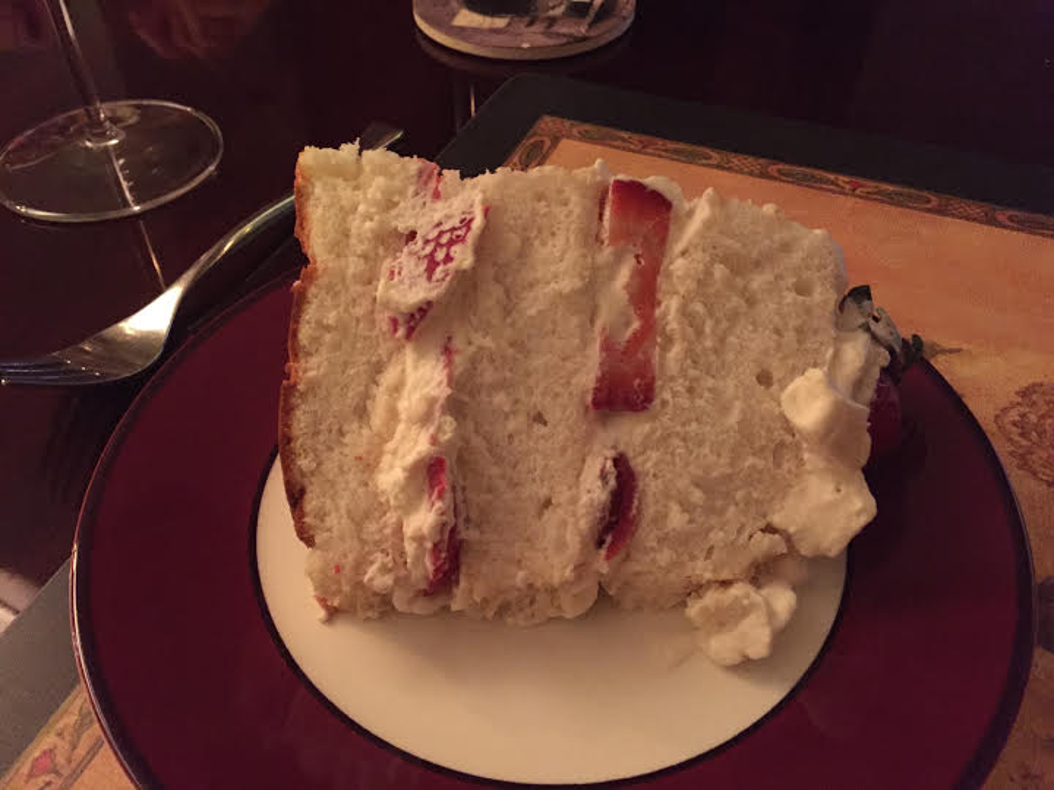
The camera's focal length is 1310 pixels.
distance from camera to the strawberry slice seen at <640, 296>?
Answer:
The strawberry slice seen at <640, 296> sits about 26.9cm away.
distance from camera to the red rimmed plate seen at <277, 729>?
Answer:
The red rimmed plate seen at <277, 729> sits about 24.4cm away.
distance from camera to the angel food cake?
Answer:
The angel food cake sits about 26.7cm away.
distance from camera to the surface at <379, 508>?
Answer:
The surface at <379, 508> sits about 26.5cm away.
